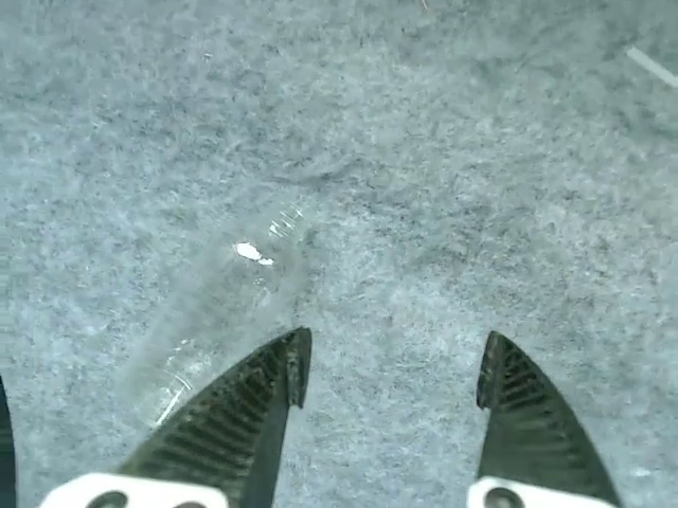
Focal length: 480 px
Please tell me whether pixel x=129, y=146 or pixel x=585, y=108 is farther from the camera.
Pixel x=129, y=146
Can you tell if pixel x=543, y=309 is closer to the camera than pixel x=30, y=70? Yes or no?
Yes
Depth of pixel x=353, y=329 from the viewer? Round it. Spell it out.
Twenty-one centimetres
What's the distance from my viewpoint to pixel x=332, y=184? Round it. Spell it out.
Twenty-one centimetres
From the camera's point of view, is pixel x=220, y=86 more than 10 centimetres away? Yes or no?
Yes
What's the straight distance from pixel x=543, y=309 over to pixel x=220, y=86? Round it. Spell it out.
Seventeen centimetres
